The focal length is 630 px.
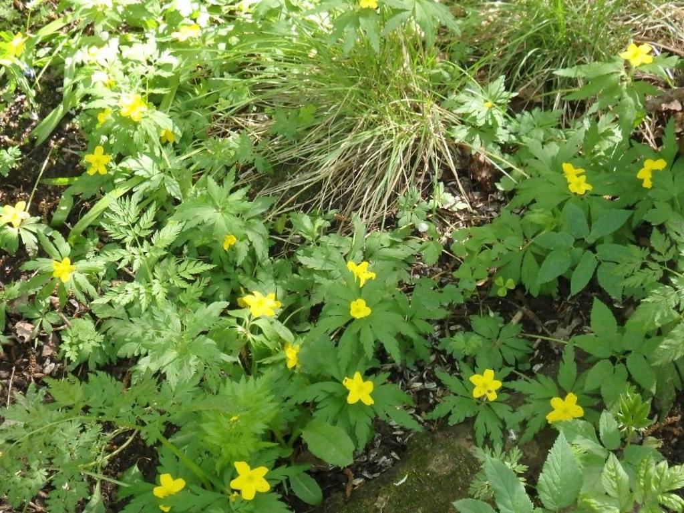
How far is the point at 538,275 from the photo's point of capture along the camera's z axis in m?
2.22

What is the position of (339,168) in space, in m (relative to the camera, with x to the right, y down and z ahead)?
(-0.01, -0.40, 2.86)

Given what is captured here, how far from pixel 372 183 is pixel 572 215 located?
905 millimetres

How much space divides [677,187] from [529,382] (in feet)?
2.78

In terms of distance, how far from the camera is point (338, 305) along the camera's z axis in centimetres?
213

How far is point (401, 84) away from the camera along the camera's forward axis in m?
2.86

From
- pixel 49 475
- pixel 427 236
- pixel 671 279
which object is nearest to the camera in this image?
pixel 671 279

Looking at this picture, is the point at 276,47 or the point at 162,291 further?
the point at 276,47

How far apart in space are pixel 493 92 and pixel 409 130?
390 mm

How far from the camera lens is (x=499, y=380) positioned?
2.15 m

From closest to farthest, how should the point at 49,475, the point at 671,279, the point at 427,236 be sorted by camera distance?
the point at 671,279, the point at 49,475, the point at 427,236

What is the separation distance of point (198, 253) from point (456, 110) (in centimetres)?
125

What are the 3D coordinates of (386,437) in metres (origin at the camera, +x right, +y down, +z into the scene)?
(0.16, 0.64, 2.23)

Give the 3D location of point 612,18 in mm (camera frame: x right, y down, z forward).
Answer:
(1254, -1104, 2930)

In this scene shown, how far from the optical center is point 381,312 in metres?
2.09

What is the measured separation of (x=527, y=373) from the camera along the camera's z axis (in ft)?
7.50

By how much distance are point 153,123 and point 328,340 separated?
129 cm

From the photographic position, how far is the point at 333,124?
2.96m

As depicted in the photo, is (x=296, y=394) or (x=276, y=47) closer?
(x=296, y=394)

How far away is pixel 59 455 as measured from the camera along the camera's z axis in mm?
1855

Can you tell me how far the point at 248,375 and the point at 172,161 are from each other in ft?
3.41

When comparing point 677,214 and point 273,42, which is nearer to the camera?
point 677,214

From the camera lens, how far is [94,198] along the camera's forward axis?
293 cm
